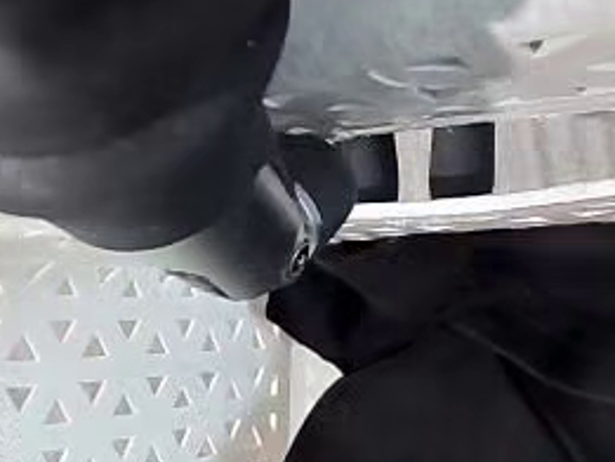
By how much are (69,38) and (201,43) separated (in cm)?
1.0

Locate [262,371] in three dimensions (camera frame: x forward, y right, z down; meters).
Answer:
(0.261, -0.014, 0.047)

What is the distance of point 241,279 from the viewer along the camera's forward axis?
101 millimetres

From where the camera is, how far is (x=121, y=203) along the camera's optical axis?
7.1 centimetres

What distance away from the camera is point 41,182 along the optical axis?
6.6cm

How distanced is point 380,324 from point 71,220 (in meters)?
0.146

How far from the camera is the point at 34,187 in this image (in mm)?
67

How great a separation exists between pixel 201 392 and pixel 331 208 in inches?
5.54

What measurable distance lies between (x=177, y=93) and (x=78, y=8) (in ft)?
0.043

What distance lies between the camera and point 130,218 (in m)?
0.074

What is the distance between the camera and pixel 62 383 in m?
0.201

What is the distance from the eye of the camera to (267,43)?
0.064 m

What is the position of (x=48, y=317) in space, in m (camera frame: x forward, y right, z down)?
(0.198, -0.062, 0.020)

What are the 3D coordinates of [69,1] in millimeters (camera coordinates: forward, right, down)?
(48, -15, -15)

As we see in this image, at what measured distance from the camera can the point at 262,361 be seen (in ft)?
0.856

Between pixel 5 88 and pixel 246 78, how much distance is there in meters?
0.020

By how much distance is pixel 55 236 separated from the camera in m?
0.191
